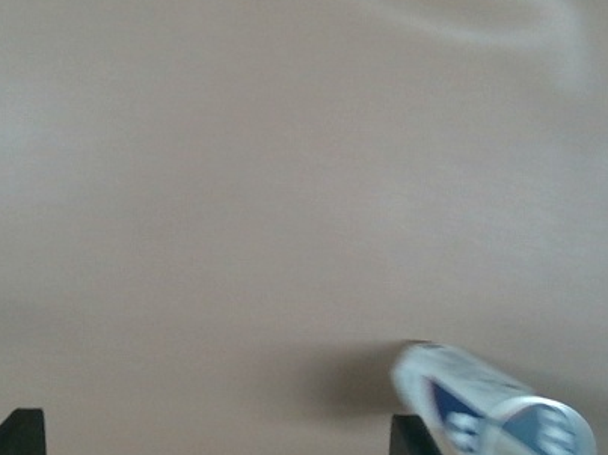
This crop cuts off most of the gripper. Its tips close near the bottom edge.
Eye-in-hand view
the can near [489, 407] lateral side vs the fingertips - Right
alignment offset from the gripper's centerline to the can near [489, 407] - Right: 7 inches; down: 3 inches
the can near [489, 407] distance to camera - 16 inches
